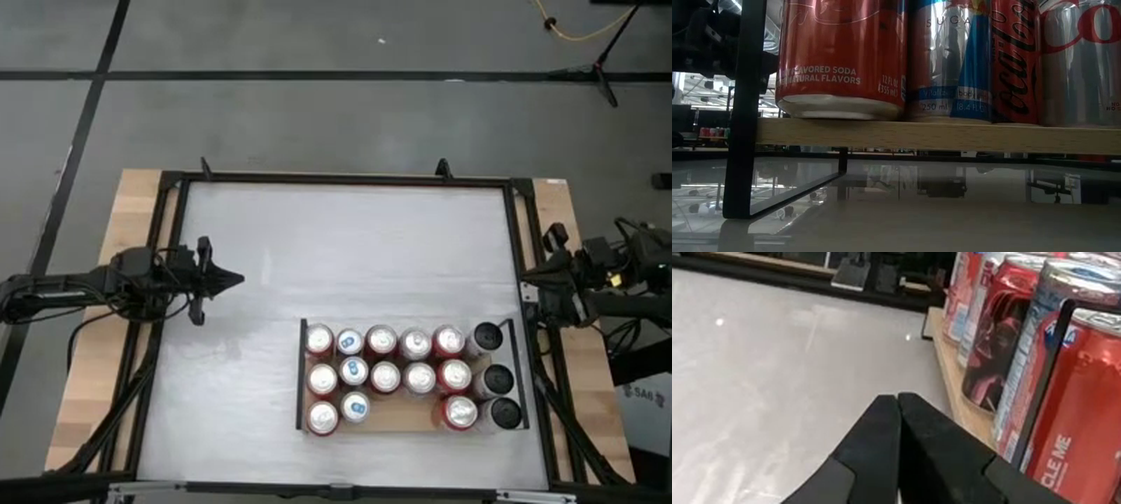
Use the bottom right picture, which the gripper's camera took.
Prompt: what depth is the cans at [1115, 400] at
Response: 25.5 centimetres.

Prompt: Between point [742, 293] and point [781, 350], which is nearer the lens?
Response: Point [781, 350].

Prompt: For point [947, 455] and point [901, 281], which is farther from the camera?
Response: Point [901, 281].

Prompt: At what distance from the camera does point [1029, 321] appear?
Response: 33.4 centimetres.

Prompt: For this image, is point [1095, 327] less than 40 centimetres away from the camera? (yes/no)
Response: Yes.

